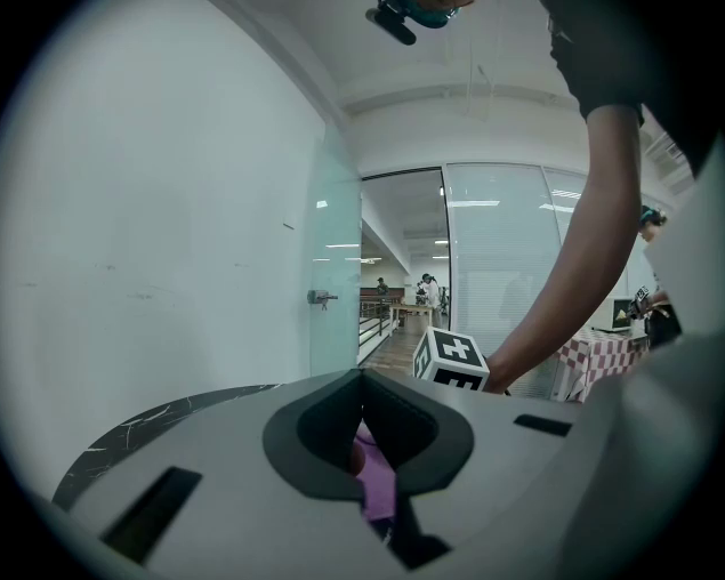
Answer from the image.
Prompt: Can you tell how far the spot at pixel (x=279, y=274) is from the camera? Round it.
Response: It's roughly 0.87 meters from the lens.

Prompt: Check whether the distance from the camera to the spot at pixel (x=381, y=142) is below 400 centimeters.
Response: yes

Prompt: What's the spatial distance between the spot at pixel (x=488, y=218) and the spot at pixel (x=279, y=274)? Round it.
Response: Best guess: 1.74 meters.

